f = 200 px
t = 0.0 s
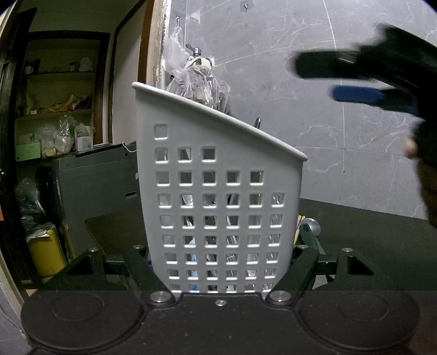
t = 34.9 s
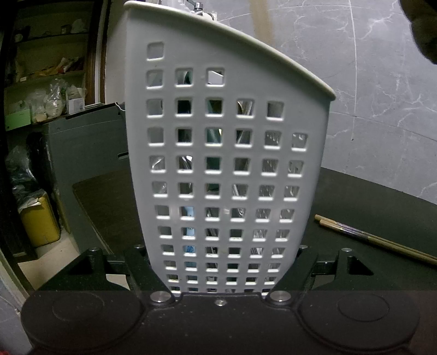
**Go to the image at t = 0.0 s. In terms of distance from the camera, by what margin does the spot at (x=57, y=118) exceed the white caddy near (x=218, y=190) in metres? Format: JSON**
{"answer_m": 1.193}

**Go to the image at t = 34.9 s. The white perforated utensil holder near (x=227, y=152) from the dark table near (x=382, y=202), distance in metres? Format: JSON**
{"answer_m": 0.377}

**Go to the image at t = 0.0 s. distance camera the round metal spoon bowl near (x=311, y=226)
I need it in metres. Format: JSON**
{"answer_m": 0.313}

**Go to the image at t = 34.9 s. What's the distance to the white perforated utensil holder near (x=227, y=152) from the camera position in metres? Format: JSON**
{"answer_m": 0.065}

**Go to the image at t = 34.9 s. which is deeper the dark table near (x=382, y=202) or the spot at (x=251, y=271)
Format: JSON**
{"answer": "dark table near (x=382, y=202)"}

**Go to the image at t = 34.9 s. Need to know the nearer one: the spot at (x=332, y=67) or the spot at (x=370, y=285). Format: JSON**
{"answer": "spot at (x=370, y=285)"}

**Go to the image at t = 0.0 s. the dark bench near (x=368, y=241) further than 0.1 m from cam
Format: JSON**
{"answer": true}

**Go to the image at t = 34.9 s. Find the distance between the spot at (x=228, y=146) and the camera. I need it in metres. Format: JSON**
{"answer_m": 0.064}

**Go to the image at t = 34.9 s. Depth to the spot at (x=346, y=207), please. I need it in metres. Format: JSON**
{"answer_m": 0.275}

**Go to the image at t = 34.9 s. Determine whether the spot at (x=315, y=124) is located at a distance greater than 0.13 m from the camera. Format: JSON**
{"answer": false}

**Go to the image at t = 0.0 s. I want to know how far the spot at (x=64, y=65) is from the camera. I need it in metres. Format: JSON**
{"answer_m": 1.188}

